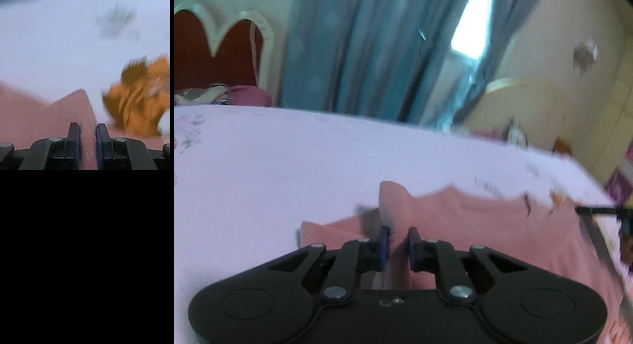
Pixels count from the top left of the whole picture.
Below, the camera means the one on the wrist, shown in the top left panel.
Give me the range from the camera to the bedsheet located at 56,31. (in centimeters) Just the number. 28.2
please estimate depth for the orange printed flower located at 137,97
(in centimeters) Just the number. 19.8
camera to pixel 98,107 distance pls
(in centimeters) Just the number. 19.8
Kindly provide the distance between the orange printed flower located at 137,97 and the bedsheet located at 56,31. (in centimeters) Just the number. 14.0
